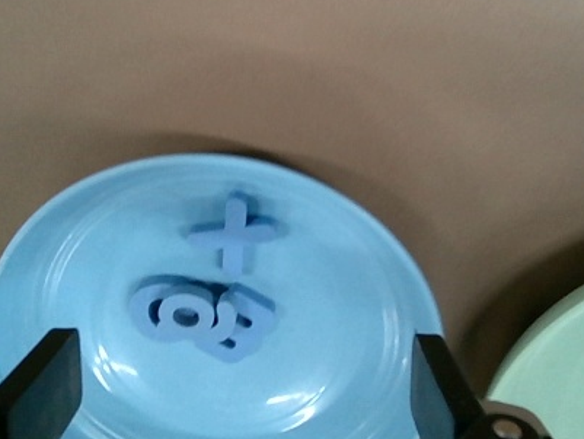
Say whether the blue plate @ (105, 273) is left of the gripper. True or false? True
How far ahead of your fingertips is the blue plate @ (105, 273), counting only the way the gripper faces? ~86 millimeters
